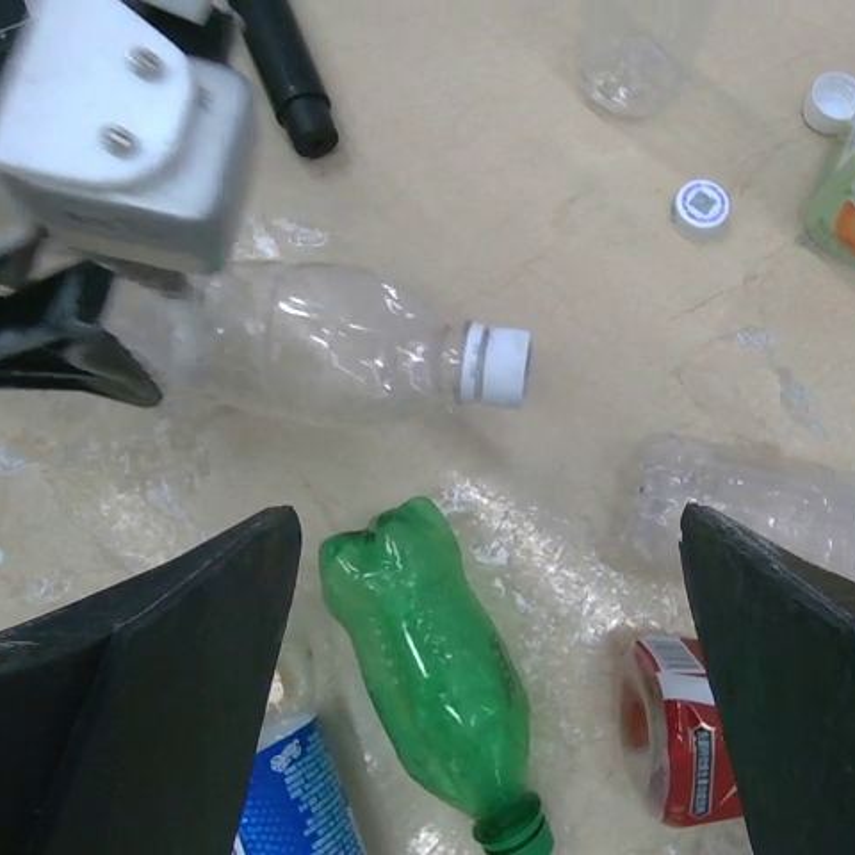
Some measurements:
Horizontally in the image, the round white cap at x=834, y=98 is, relative to the bottle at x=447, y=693, to the right.
The vertical direction in the picture that takes the round white cap at x=834, y=98 to the bottle is down.
